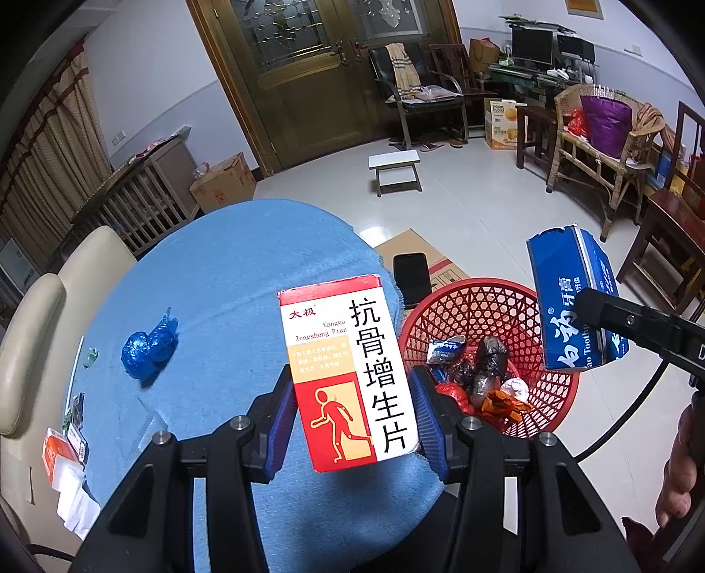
Give me the depth of the point at 368,76. Tell me briefly.
=> Around 177.8 centimetres.
Is a flat cardboard box in the frame?
=> Yes.
Locate a crumpled blue wrapper with one point.
=> 149,347
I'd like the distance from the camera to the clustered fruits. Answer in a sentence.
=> I don't see any clustered fruits in this image.
Can you see the blue-clothed table?
=> Yes.
How long would a straight line from the black phone at pixel 412,277 to the point at 481,185 be? Tell me briefly.
=> About 130.2 centimetres, straight-line.
